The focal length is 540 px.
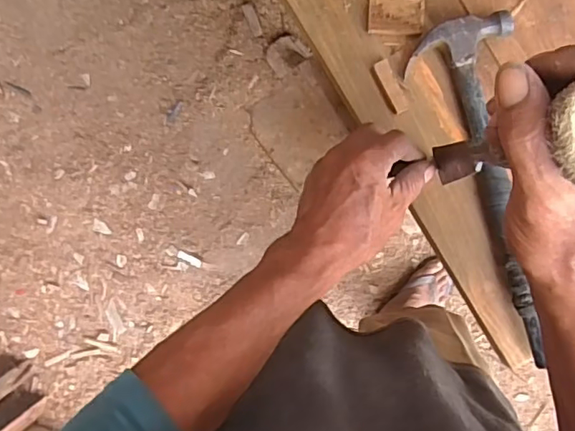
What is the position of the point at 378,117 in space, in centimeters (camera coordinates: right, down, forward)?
(8.9, -9.6, 51.0)

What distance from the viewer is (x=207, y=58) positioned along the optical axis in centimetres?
130.7

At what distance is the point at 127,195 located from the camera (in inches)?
51.42

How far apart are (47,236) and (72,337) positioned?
23.7 cm

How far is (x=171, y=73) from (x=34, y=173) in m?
0.39

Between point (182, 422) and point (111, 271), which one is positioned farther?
point (111, 271)

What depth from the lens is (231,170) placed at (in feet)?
4.28

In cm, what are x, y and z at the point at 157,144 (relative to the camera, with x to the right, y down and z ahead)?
(-29.7, -16.8, 129.9)

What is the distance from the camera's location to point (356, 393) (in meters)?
0.40

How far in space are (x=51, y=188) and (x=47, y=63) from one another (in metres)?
0.29

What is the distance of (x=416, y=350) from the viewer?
0.47 meters

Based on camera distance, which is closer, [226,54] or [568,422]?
[568,422]

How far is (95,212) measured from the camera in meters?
1.30

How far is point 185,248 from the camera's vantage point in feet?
4.26

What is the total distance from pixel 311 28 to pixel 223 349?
1.032 feet

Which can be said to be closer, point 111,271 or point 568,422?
point 568,422

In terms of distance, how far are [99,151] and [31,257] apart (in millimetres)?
282

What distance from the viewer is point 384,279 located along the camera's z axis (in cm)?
128.8

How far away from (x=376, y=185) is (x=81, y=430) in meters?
0.24

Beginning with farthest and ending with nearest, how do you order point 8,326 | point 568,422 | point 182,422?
point 8,326 > point 182,422 > point 568,422

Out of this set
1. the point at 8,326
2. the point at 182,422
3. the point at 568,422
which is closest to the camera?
the point at 568,422

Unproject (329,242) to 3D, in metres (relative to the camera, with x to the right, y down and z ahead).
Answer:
(0.032, 0.019, 0.392)

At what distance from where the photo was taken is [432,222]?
507mm
